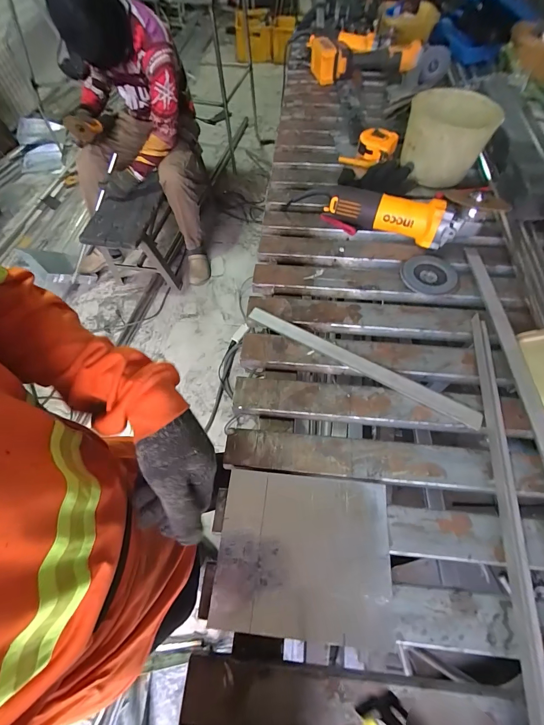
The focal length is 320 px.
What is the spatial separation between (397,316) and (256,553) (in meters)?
0.388

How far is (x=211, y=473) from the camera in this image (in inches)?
12.92

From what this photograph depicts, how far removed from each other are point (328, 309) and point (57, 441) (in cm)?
39.5

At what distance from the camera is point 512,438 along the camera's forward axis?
16.02 inches

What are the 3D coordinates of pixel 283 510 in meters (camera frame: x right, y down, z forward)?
(0.013, 0.173, 0.369)

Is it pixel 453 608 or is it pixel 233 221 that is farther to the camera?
pixel 233 221

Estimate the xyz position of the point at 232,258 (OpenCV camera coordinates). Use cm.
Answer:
(-22.7, -60.0, 181.8)

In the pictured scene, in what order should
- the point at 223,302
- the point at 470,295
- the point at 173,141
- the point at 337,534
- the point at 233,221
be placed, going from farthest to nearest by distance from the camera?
the point at 233,221 → the point at 223,302 → the point at 173,141 → the point at 470,295 → the point at 337,534

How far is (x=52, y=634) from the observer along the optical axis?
246 millimetres

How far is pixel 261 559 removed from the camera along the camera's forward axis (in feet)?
1.123

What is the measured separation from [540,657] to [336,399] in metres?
0.310

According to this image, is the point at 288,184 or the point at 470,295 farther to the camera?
the point at 288,184

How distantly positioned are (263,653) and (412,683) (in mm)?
142

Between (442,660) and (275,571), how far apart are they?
0.570 feet

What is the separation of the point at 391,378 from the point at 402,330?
3.75 inches

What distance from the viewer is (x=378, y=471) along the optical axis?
387 millimetres

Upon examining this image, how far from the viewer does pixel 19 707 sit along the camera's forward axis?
9.32 inches

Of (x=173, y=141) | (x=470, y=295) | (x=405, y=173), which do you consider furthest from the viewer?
(x=173, y=141)

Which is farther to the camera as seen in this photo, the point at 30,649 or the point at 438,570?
the point at 438,570

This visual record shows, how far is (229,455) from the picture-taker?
39.8 centimetres

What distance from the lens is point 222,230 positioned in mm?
1999

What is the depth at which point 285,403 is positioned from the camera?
0.431 meters

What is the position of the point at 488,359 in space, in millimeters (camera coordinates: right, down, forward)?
(319, -5, 464)
